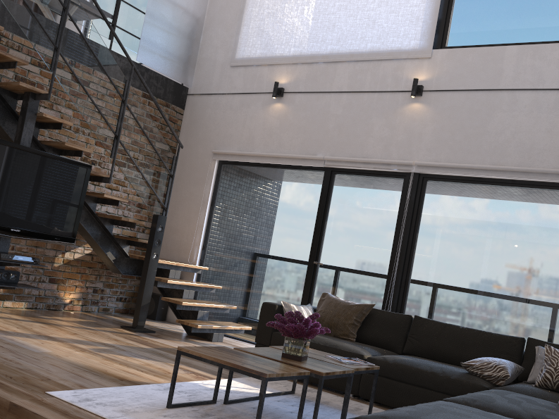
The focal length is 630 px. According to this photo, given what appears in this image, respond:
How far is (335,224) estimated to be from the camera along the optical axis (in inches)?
261

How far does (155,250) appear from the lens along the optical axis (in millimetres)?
6457

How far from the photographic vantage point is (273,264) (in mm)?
6973

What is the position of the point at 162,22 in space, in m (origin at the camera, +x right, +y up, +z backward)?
(-1.39, 2.24, -7.62)

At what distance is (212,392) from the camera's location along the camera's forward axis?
4.09 m

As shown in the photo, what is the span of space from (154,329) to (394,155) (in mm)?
3136

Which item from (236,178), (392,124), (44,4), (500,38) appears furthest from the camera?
(236,178)

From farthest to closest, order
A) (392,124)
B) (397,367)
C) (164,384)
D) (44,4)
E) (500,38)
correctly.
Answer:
(392,124), (500,38), (44,4), (397,367), (164,384)

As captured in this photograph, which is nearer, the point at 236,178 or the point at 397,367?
the point at 397,367

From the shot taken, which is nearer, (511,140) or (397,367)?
(397,367)

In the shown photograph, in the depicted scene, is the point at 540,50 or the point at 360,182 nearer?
the point at 540,50

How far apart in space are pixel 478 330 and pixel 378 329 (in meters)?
0.87

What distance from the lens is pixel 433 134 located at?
608 centimetres

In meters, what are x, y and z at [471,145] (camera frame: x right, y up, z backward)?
(1.81, 0.60, -5.83)

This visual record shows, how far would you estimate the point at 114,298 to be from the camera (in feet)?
24.5

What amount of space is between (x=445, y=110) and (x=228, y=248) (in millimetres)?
2958

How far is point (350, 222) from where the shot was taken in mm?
6522

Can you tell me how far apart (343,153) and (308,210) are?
735mm

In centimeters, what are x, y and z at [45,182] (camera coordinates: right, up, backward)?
(-204, 24, -554)

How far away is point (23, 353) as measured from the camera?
434 cm

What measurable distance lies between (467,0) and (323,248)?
289 centimetres

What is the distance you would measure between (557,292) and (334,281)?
220 centimetres

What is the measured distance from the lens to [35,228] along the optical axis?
5523 millimetres
